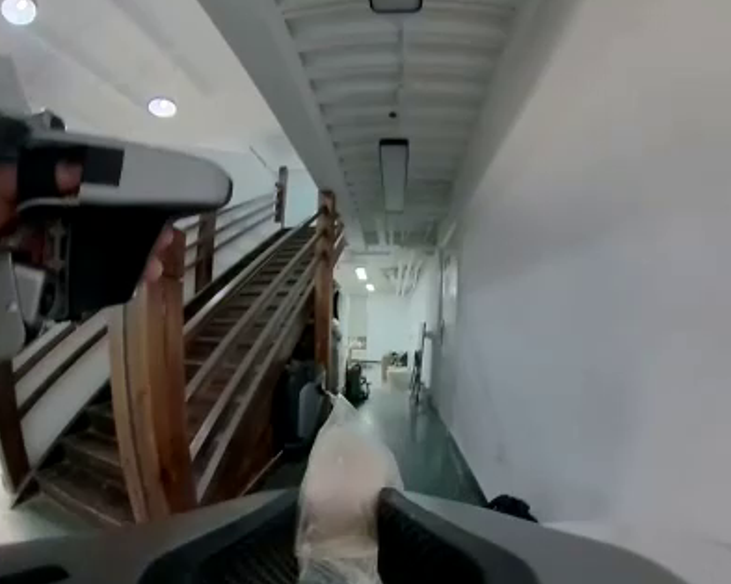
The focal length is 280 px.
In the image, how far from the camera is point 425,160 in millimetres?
2584

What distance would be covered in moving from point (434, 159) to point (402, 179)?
473mm

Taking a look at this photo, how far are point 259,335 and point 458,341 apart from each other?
5.730 feet

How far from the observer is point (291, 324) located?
2130mm

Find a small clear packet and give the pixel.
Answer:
[345, 467]

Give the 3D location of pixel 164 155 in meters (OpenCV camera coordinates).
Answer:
(-0.095, -0.072, 0.118)

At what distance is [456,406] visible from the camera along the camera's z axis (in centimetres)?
226.7

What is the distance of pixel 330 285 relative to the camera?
2764 mm

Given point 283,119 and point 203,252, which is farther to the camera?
point 203,252

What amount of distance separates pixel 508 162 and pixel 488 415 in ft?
4.60

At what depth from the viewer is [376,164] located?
106.72 inches

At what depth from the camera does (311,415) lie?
78.73 inches

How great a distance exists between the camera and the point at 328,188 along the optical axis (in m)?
2.83

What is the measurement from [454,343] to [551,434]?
6.054 ft

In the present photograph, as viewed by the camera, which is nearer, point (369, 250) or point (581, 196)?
point (581, 196)

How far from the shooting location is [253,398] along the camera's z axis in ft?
4.77

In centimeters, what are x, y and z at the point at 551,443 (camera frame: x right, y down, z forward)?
(66.7, 49.1, 79.9)

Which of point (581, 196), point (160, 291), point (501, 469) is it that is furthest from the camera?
point (501, 469)
